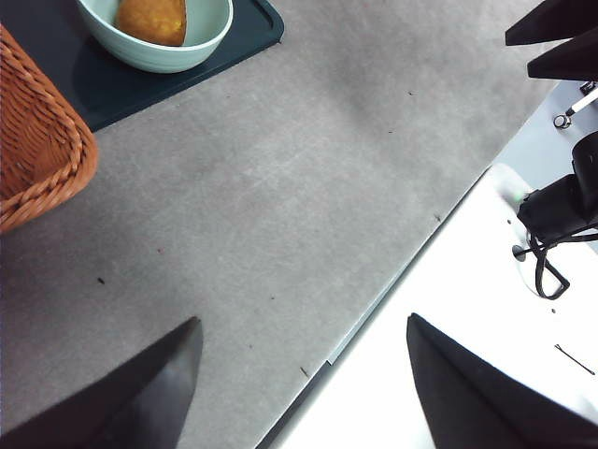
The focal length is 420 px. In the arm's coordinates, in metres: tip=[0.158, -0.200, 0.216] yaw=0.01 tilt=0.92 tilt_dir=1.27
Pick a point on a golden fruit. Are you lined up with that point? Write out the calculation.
Golden fruit: at (151, 19)
Spot straight below the gripper: (200, 403)
Offset right in the picture ≈ -0.077 m
Offset up in the picture ≈ 0.268 m
Picture right, in the arm's axes = (cos(yaw), sin(yaw)) = (cos(0.01), sin(0.01)) = (1.000, 0.010)
Picture up, in the arm's axes = (-sin(yaw), cos(yaw)) = (-0.010, 1.000)
Move = offset right * picture right + offset up * picture up = -0.077 * (1.000, 0.010) + 0.268 * (-0.010, 1.000) = (-0.080, 0.267) m
New position = tip + move = (0.158, -0.200) + (-0.080, 0.267) = (0.078, 0.067) m
Length of the move = sqrt((-0.080)^2 + 0.267^2) = 0.279 m
Lined up (within 0.02 m)? 0.279 >= 0.02, so no
